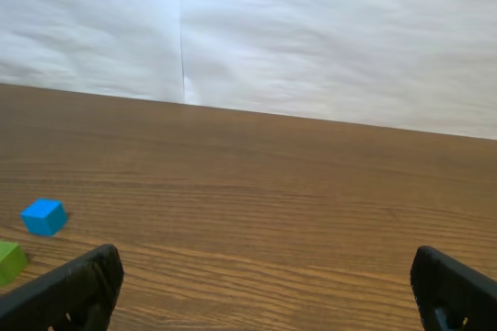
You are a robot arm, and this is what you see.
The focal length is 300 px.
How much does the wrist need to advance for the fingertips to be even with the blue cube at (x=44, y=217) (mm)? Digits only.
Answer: 167
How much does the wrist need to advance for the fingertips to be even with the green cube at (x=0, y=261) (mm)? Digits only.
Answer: 109
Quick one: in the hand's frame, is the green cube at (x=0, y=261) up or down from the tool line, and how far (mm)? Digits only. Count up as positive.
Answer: -117
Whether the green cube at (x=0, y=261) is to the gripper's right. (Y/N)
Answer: N
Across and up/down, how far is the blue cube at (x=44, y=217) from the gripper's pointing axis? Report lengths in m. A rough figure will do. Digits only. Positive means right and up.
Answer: [-0.23, -0.11]
